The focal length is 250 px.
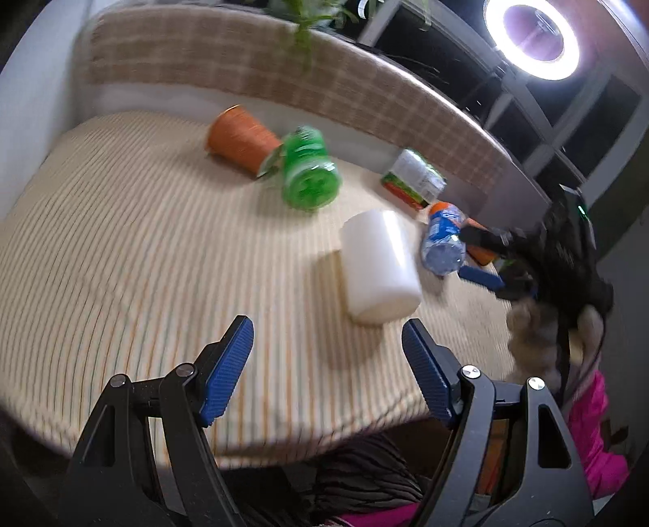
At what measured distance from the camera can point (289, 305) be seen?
22.5cm

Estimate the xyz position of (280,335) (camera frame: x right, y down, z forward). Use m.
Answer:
(-0.038, 0.067, 0.205)

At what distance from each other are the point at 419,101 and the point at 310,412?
47.4 cm

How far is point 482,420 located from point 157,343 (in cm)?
20.3

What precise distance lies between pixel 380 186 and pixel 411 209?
0.232 feet

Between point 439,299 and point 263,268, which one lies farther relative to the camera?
point 439,299

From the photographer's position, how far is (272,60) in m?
0.28

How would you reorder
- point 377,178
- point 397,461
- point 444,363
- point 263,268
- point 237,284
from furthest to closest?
point 377,178
point 397,461
point 263,268
point 237,284
point 444,363

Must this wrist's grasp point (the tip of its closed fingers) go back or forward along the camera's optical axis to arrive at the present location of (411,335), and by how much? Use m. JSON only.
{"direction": "back", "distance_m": 0.028}

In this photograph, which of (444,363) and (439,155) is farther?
(439,155)

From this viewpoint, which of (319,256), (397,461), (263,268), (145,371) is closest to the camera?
(145,371)

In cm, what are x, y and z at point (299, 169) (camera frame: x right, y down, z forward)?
(-2.8, -9.7, 26.4)

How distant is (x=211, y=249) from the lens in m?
0.22

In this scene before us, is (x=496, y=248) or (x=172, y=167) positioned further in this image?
(x=172, y=167)

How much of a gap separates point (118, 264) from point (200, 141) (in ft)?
0.73

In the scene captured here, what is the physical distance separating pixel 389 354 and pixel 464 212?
0.56 metres

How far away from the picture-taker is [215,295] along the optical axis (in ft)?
0.65

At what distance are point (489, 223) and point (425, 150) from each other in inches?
17.13

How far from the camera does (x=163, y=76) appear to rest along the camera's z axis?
249mm

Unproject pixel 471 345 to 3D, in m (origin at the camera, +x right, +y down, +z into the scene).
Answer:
(0.213, 0.128, 0.301)

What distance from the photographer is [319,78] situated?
313mm

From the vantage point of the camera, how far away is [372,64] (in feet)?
0.98

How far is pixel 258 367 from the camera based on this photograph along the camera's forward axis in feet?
0.59

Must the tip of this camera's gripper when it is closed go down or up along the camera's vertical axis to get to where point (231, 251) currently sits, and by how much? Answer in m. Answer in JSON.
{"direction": "up", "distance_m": 0.040}

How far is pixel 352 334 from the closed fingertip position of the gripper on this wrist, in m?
0.12

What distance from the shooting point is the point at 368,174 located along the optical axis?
0.44m

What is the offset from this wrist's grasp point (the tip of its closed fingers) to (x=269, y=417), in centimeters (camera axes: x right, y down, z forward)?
(-4.2, 8.8, 2.9)
